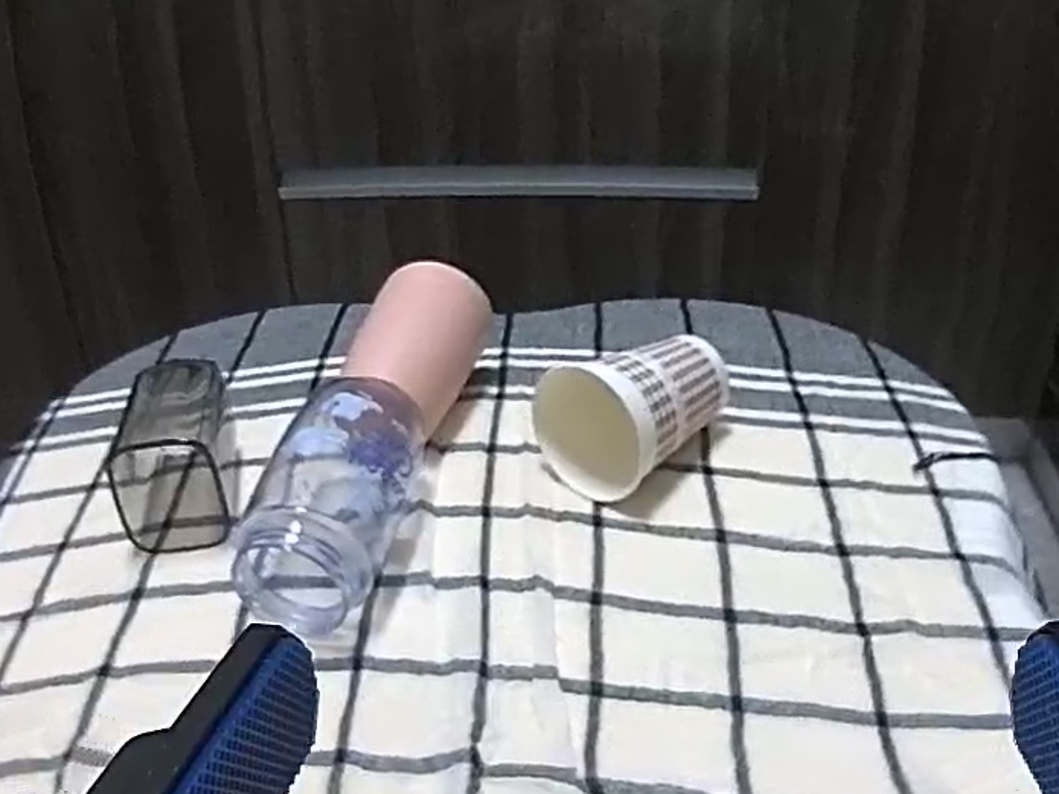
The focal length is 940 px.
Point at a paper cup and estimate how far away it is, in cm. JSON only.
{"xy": [611, 418], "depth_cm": 44.8}
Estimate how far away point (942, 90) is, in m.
1.004
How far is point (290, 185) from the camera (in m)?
1.064
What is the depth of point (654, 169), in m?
1.059
